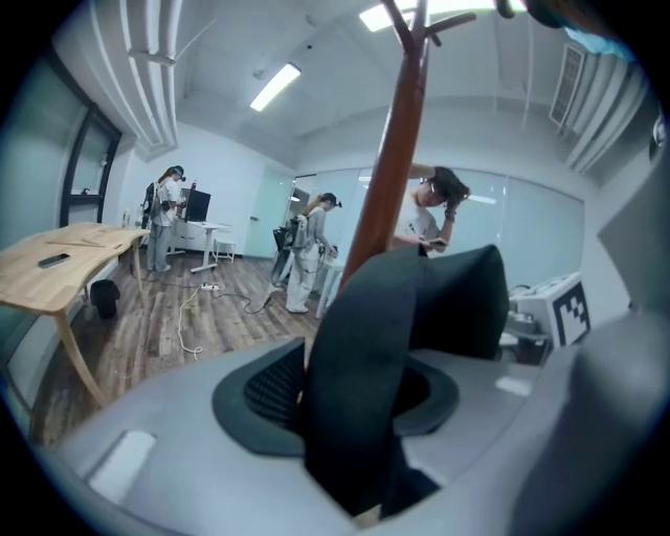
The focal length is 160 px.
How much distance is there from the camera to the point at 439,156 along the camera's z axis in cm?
183.5

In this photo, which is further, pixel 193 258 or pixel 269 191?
pixel 269 191

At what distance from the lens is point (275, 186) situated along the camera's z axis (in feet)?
12.222

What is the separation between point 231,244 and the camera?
3.189 metres

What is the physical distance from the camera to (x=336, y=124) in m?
2.896

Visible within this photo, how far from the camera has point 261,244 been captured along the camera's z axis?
3897 mm

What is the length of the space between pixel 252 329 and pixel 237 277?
4.857 feet

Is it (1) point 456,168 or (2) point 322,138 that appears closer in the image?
(1) point 456,168

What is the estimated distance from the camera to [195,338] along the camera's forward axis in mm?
1043

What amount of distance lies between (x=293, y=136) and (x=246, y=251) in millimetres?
3334

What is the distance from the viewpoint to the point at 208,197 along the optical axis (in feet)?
7.288

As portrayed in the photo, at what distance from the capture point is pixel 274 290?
8.470 ft

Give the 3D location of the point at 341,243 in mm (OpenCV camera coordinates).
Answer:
(105, -365, 2834)

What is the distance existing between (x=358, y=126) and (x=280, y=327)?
12.911 ft

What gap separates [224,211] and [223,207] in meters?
0.097

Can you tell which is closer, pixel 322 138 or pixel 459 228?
pixel 459 228

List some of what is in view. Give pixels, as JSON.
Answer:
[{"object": "black garment", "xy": [366, 367]}]

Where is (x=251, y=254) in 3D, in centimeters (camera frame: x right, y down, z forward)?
(-216.6, -22.2, 378.4)
